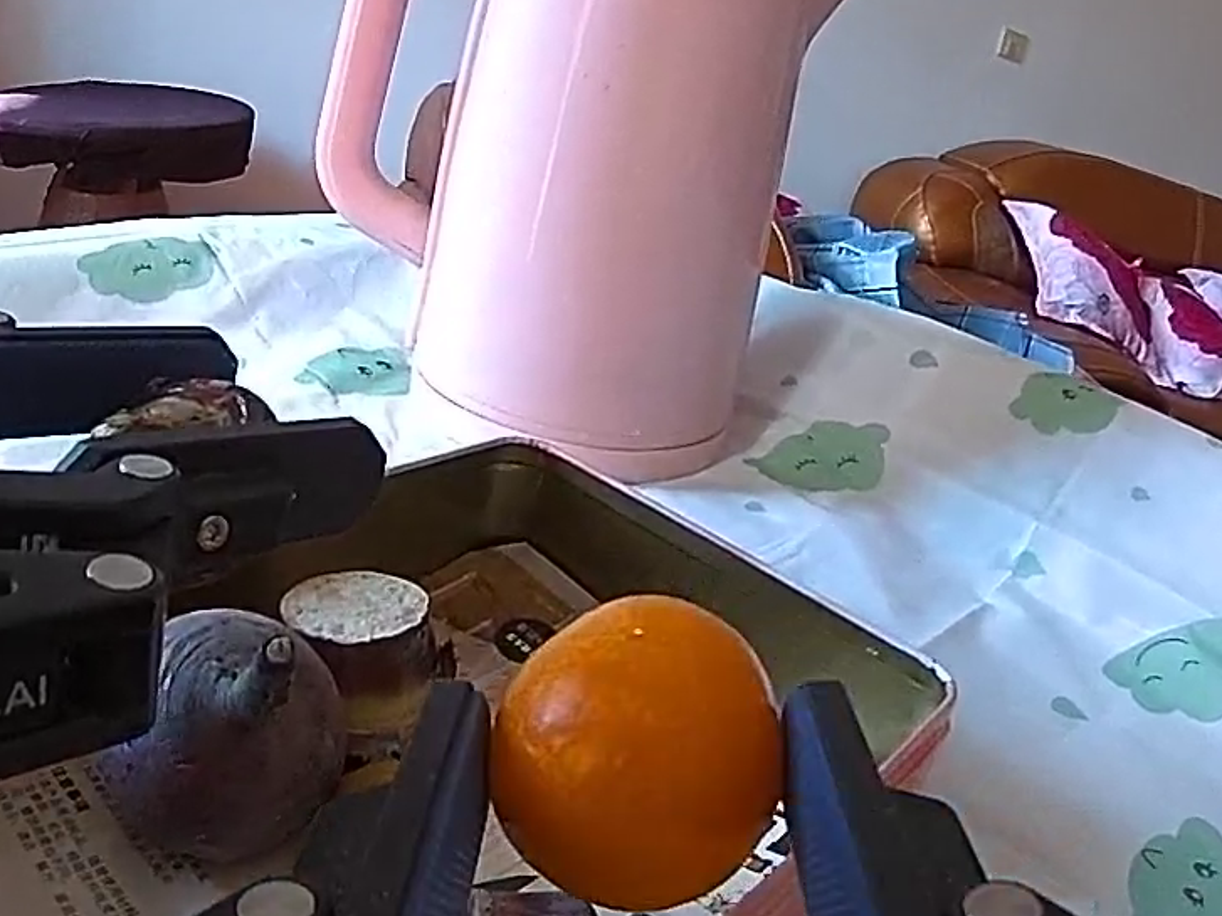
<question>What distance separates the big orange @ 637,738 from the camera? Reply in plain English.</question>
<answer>That's 10.9 cm.</answer>
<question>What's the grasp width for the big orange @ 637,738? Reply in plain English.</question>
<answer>Just about 3.3 cm.</answer>
